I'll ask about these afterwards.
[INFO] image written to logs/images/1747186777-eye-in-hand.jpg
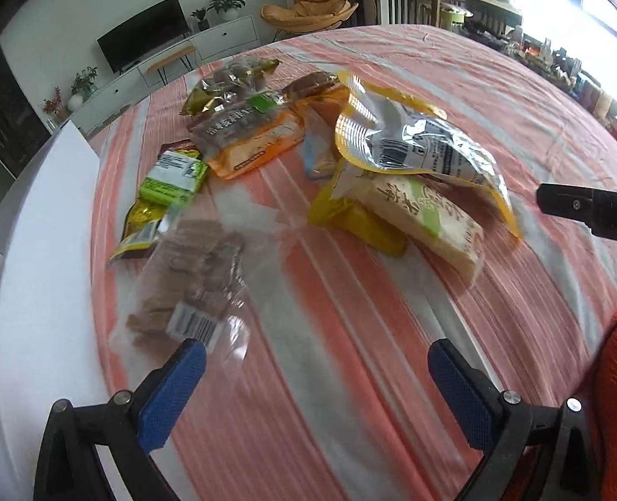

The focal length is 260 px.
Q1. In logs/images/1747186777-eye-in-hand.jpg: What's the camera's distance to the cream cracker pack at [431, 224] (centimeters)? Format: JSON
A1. {"value_cm": 12.4}

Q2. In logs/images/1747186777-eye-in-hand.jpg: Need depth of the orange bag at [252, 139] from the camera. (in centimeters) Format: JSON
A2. {"value_cm": 22.3}

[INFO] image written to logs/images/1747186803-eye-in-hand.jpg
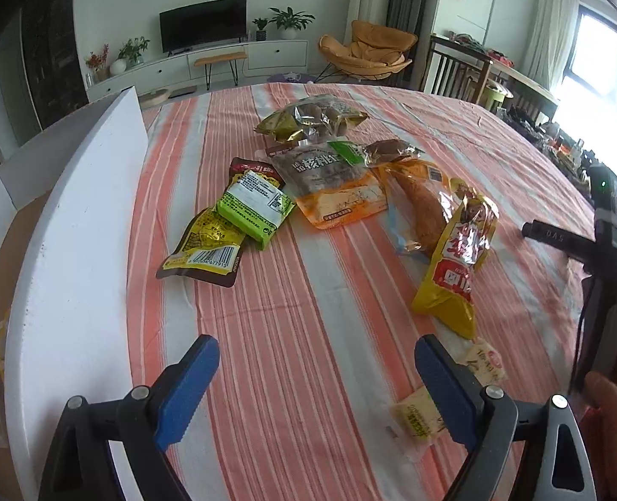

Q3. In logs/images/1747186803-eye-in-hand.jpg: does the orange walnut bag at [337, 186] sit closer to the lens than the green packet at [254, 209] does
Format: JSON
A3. {"value": false}

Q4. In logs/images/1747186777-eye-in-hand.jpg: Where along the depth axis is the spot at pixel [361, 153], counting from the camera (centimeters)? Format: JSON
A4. {"value_cm": 11.9}

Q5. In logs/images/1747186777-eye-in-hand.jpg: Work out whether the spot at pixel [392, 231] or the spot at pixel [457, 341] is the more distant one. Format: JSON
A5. {"value": "spot at pixel [392, 231]"}

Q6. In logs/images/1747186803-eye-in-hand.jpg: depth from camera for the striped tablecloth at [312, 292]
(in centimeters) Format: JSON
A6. {"value_cm": 18.3}

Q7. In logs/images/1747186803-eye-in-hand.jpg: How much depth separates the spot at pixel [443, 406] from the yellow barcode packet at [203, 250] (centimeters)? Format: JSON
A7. {"value_cm": 11.3}

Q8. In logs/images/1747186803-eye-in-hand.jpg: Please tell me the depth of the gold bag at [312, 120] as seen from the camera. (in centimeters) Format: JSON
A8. {"value_cm": 27.3}

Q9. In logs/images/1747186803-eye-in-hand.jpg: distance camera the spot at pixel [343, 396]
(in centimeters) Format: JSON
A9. {"value_cm": 13.8}

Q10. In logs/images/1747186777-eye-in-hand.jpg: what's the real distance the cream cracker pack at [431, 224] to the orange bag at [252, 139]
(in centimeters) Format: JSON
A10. {"value_cm": 17.5}

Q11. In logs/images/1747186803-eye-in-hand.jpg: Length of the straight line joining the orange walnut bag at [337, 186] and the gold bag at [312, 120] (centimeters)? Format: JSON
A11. {"value_cm": 9.4}

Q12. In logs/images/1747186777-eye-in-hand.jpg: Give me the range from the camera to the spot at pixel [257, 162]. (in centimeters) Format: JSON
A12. {"value_cm": 20.8}

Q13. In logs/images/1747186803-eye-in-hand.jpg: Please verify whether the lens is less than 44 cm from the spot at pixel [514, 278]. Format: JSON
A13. {"value": true}

